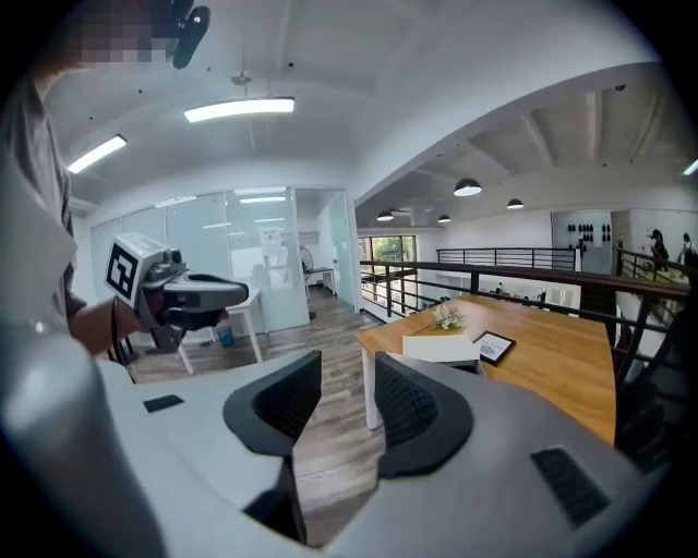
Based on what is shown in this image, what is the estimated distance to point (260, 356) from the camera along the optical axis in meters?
1.586

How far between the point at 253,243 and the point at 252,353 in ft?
5.070

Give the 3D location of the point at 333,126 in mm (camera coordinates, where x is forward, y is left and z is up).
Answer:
(2237, 286, 2529)

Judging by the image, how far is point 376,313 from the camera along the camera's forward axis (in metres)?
2.610

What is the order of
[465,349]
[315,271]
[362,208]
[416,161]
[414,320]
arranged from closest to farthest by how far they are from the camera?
[465,349] < [414,320] < [416,161] < [315,271] < [362,208]

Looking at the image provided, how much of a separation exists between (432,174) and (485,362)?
5074 mm

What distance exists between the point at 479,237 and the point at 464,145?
3.615m

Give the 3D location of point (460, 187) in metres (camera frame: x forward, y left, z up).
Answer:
(2.231, -1.817, 1.444)

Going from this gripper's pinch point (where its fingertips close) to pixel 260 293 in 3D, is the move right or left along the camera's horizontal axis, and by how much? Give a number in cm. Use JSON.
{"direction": "left", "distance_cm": 135.8}

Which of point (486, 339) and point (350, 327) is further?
point (350, 327)

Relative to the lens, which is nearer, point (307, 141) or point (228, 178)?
point (228, 178)

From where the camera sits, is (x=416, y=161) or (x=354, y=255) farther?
(x=354, y=255)

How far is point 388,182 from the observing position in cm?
199.8

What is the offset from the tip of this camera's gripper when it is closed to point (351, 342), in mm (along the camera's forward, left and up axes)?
(1953, -29, -819)

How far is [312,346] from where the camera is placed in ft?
6.659

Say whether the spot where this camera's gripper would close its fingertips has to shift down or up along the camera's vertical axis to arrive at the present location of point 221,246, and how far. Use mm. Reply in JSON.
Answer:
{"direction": "up", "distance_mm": 480}

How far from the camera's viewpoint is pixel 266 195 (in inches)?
87.50

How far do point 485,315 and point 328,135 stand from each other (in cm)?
334.9

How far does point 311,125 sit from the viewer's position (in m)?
2.140

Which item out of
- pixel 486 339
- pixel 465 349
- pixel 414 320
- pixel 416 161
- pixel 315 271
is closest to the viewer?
pixel 465 349

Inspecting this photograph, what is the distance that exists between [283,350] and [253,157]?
9.532 ft

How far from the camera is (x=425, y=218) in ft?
16.409

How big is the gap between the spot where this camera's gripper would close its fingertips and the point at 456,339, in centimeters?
58.3

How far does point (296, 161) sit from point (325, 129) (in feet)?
2.627

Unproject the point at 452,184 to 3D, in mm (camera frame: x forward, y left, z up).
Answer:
(4426, -3275, 2931)

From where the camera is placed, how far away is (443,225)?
6.336m

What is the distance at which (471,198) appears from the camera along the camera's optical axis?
15.916ft
